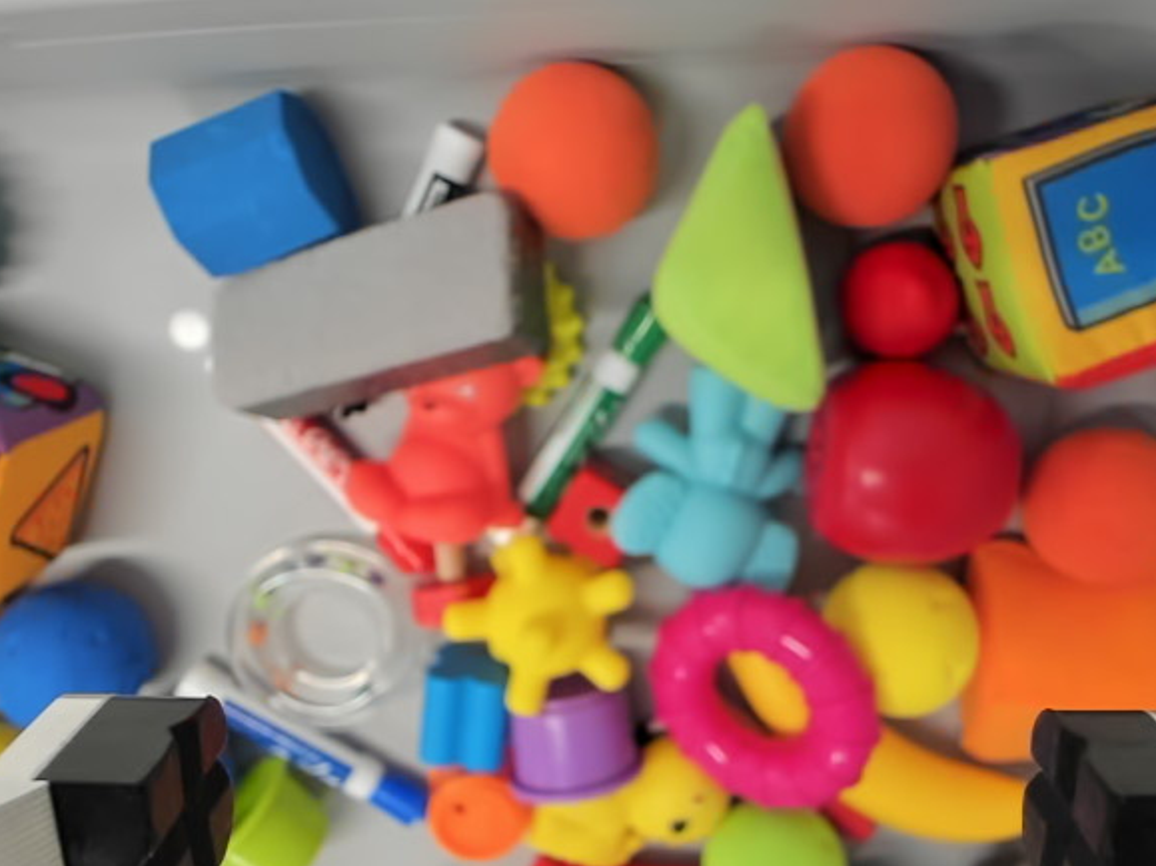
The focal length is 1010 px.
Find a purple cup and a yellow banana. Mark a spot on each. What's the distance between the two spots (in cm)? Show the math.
Purple cup: pixel (574, 741), depth ≈ 40.3 cm
Yellow banana: pixel (927, 785), depth ≈ 43.1 cm
Gap in the image plane ≈ 15.0 cm
Depth gap = 43.1 - 40.3 = 2.8 cm
Straight-line distance = sqrt(gap in the image plane^2 + depth gap^2) = sqrt(15.0^2 + 2.8^2) = 15.3 cm
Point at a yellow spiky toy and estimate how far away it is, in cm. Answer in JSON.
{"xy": [544, 617], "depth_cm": 38.7}
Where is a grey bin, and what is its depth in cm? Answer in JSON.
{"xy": [108, 481], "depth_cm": 42.8}
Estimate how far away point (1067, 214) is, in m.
0.319
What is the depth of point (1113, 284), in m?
0.325
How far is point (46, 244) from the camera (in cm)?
40.3
